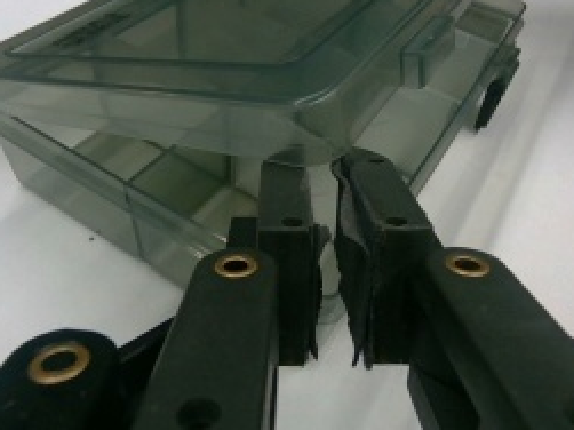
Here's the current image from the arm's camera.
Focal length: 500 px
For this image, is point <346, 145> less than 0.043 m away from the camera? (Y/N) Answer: N
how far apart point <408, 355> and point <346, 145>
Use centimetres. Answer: approx. 4.2 cm
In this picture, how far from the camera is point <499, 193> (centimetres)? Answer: approx. 20.6 cm
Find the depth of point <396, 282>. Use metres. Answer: approx. 0.081 m
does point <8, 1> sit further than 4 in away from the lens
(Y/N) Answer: Y
